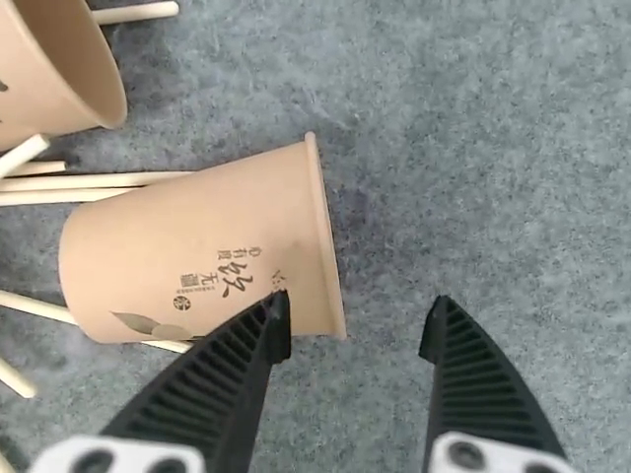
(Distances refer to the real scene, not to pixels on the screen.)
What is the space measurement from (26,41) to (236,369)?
0.381 feet

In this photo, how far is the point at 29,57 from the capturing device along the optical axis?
0.450ft

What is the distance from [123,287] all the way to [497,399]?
0.12 m

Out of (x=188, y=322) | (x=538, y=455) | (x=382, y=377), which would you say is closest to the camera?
(x=538, y=455)

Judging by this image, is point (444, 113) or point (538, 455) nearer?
point (538, 455)

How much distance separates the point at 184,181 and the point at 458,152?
122 mm

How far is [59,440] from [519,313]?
0.674 feet

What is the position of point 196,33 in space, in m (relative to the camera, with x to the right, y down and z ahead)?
(-0.050, -0.088, 0.197)

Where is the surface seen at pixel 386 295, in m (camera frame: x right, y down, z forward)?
(0.034, 0.027, 0.198)

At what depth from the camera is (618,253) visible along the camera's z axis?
20.6cm

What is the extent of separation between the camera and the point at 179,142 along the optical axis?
0.19m

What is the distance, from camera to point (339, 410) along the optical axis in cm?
19.5

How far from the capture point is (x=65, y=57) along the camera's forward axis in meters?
0.19

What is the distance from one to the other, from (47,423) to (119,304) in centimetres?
7.4

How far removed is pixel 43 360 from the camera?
18.7 cm

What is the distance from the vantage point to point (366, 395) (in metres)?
0.20

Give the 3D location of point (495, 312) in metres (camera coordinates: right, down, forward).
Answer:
(0.083, 0.036, 0.202)

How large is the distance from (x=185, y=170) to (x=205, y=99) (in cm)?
3.3

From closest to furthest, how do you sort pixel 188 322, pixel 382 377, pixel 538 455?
pixel 538 455 → pixel 188 322 → pixel 382 377

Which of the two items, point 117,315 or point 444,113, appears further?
point 444,113

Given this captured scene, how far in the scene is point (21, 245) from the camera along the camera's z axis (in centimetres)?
18.8

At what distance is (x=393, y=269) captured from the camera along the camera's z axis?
19.9 cm

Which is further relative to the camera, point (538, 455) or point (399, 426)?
point (399, 426)
